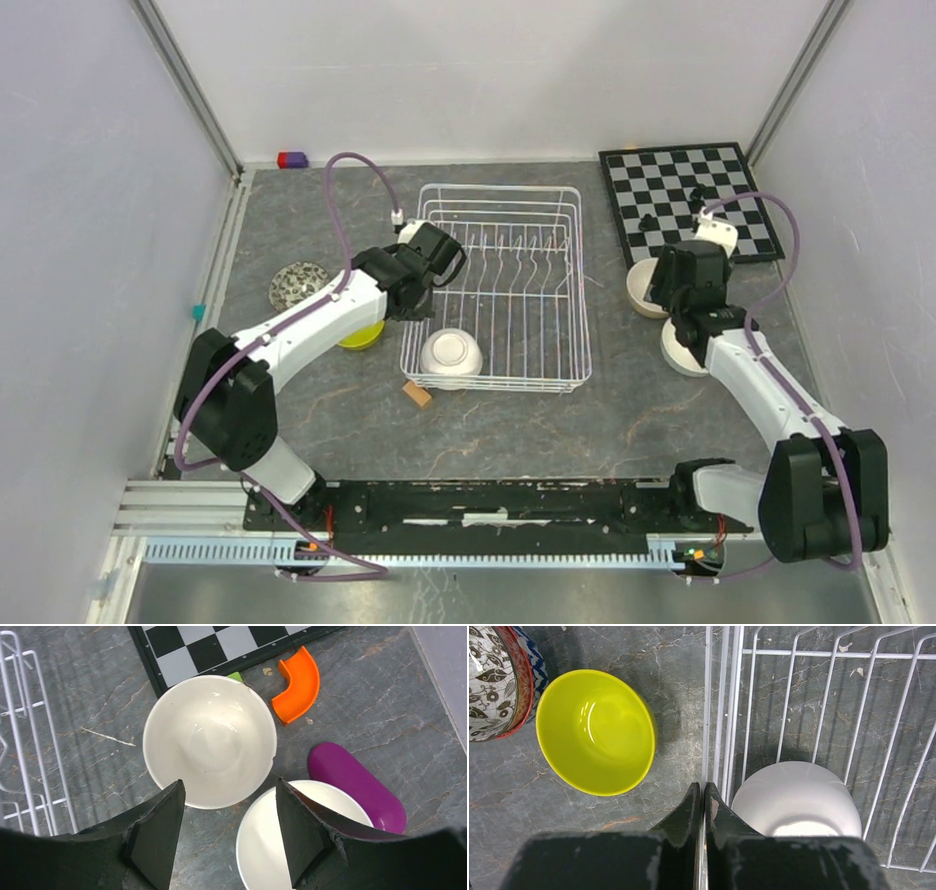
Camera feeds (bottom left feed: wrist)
To line the gripper up with the white bowl at <270, 841>, it needs to move 4.1 centimetres to the right.
In the left-right direction, the beige bowl at <209, 739> is displaced from the claw by 2.3 centimetres to the left.
Along where the gripper points, the separation between its tips and the beige bowl at <209, 739> is 9.9 centimetres.
